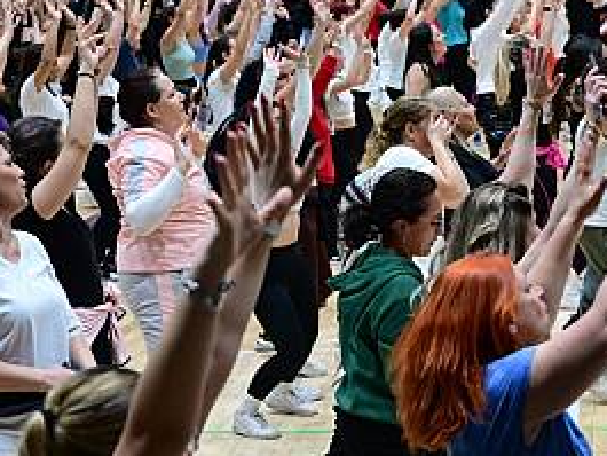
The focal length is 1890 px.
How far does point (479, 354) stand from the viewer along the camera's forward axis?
3.64 metres

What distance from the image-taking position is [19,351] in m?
4.82

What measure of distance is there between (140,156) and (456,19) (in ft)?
36.9

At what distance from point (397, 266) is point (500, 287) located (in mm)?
1472

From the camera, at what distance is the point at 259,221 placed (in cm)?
270

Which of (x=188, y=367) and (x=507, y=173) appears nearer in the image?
(x=188, y=367)

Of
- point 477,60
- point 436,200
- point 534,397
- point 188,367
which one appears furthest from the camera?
point 477,60

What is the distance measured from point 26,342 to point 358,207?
1.11 meters

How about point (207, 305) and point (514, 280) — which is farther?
point (514, 280)

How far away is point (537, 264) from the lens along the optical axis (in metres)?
4.07

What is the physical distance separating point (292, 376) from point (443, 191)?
5.99 feet

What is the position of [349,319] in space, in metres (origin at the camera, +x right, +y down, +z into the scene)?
(0.13, 0.25, 5.21)

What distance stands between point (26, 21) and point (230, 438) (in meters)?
7.57

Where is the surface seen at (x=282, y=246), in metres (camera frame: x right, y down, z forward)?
(-0.08, 0.08, 7.80)

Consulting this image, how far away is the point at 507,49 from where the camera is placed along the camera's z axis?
10.6 meters

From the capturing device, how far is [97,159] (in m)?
11.5

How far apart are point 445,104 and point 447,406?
412cm

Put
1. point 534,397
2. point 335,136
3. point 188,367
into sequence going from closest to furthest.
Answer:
point 188,367 → point 534,397 → point 335,136

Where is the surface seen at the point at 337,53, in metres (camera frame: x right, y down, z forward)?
(0.19, -0.96, 10.48)

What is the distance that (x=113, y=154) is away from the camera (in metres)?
6.92

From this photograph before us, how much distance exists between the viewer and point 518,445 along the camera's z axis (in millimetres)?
3612

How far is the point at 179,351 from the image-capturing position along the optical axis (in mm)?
2530

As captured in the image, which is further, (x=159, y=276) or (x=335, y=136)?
(x=335, y=136)
